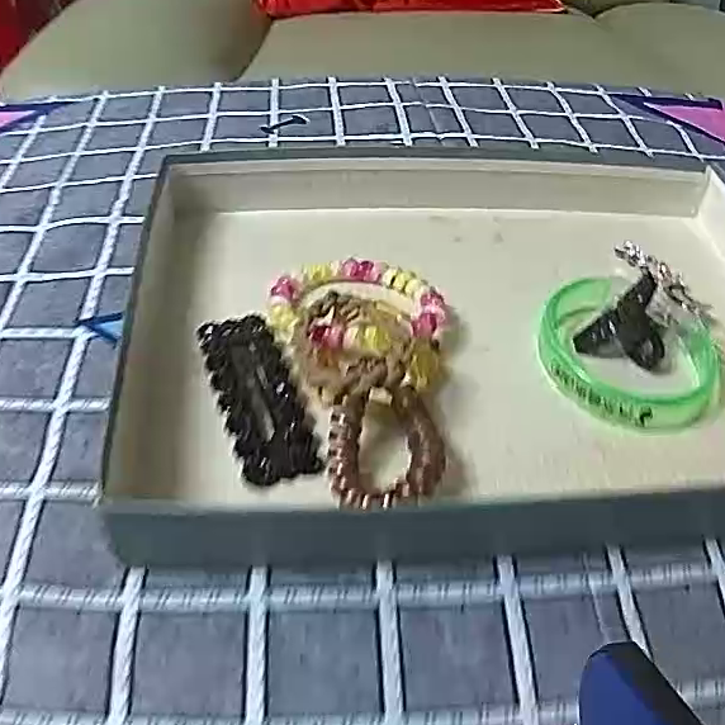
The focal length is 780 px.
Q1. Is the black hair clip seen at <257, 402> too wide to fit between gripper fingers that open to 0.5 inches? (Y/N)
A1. Y

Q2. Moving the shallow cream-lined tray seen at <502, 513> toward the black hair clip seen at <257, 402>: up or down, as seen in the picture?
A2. up

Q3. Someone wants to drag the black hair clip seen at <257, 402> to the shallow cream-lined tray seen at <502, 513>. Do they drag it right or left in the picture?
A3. right

